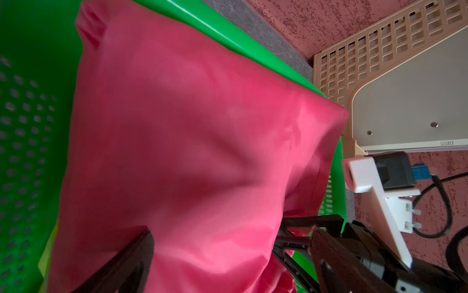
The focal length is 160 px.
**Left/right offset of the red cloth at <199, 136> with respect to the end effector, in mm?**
22 millimetres to the left.

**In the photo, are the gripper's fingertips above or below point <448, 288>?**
Above.

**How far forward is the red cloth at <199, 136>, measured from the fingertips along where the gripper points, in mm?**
36 millimetres.

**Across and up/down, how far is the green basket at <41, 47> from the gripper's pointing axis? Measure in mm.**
111 millimetres to the left; 93 millimetres up.

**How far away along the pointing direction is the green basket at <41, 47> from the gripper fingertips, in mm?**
47 millimetres.

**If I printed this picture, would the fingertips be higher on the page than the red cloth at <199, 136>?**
No.

